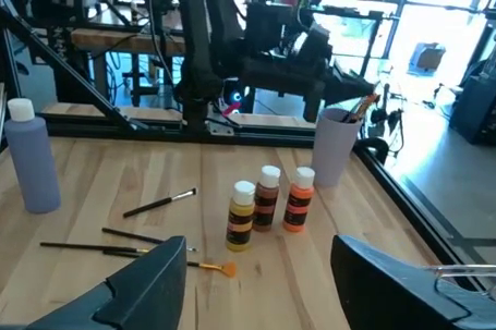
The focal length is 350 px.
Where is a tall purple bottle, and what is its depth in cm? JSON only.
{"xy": [25, 125], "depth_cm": 45.6}
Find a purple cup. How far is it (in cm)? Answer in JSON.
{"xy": [336, 132], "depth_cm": 60.6}
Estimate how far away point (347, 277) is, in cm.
9.9
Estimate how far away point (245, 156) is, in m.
0.738
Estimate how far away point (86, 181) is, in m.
0.604
